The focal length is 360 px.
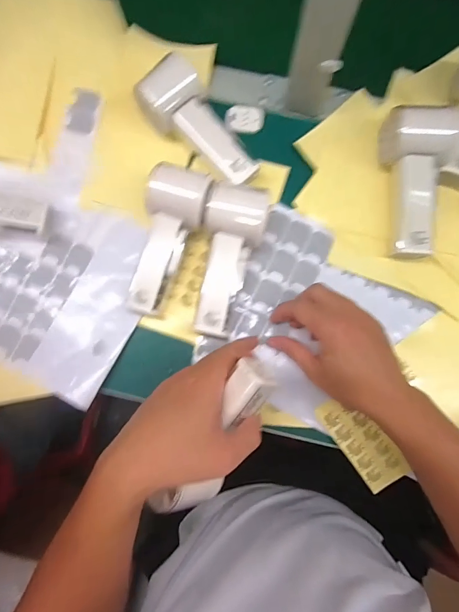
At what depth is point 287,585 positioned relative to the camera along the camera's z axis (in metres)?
0.265

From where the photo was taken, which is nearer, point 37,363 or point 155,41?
point 37,363

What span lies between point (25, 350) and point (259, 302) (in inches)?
9.89

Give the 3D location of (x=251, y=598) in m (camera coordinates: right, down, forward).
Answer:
(0.016, 0.211, 0.254)

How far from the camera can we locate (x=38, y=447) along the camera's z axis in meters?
0.629

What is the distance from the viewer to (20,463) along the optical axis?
60.6cm

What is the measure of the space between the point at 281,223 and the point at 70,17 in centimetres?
34.1

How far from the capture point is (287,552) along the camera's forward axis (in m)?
0.307

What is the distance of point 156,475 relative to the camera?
0.815 feet

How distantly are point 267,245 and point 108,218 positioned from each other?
0.176 meters

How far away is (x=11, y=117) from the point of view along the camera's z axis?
39.9 cm

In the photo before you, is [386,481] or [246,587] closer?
[246,587]

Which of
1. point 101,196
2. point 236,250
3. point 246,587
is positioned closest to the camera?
point 246,587

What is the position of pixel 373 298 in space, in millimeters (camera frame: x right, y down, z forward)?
(154, -8, 385)

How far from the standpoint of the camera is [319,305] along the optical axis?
0.332m

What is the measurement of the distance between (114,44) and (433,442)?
51.6 cm

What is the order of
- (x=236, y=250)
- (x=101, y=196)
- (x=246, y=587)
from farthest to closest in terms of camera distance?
(x=101, y=196)
(x=236, y=250)
(x=246, y=587)

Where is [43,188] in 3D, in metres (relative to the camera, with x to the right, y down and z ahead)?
(-0.202, -0.129, 0.382)

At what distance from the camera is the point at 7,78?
1.329 ft

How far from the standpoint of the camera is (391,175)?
0.392m

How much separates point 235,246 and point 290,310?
83 mm

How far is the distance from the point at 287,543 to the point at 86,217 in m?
0.382
